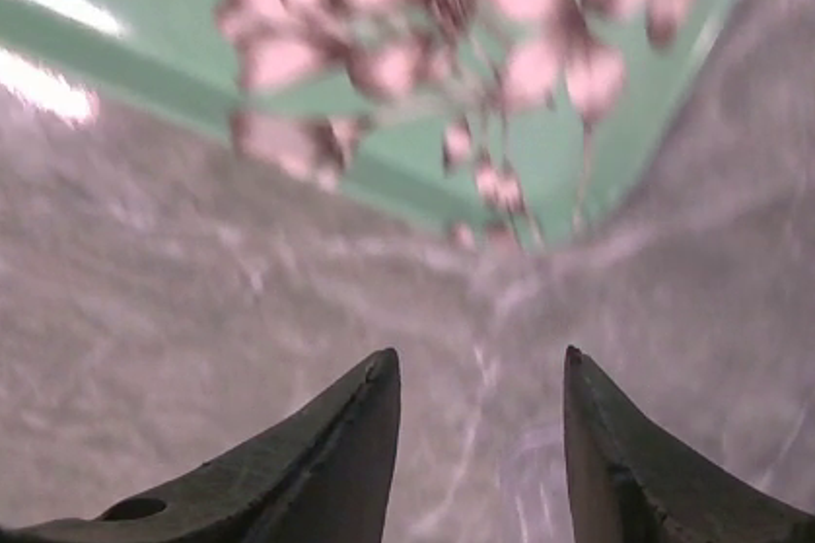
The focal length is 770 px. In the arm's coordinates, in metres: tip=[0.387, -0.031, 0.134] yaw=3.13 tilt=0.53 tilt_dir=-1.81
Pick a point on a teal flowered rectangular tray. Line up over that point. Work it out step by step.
Teal flowered rectangular tray: pixel (454, 16)
Where the gripper would land: (448, 209)
Gap right in the image ≈ 0.003 m
Gap up in the image ≈ 0.061 m
Image right, in the arm's axes = (cos(yaw), sin(yaw)) = (cos(3.13), sin(3.13)) = (-1.000, 0.012)
Image up, in the arm's axes = (-sin(yaw), cos(yaw)) = (-0.012, -1.000)
Move = gap right · image right + gap up · image up = 0.003 · (-1.000, 0.012) + 0.061 · (-0.012, -1.000) = (-0.004, -0.061) m
New position = tip + move = (0.387, -0.031) + (-0.004, -0.061) = (0.383, -0.092) m
Length of the move = √((-0.004)² + (-0.061)²) = 0.061 m
Lined up already (within 0.02 m)? 0.061 ≥ 0.02, so no
